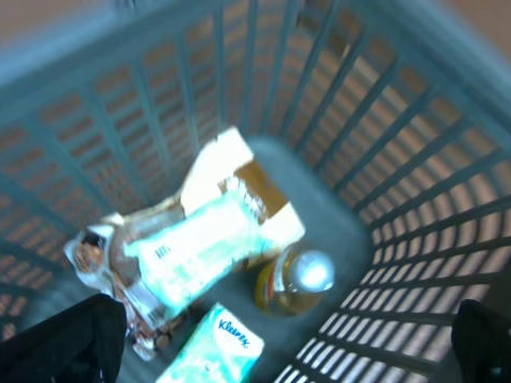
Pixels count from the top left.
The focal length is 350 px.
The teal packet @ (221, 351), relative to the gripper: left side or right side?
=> left
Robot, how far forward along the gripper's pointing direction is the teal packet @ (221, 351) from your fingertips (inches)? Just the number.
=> 4.4
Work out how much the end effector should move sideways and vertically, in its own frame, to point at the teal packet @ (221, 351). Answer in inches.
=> left by 1.9 / down by 6.0
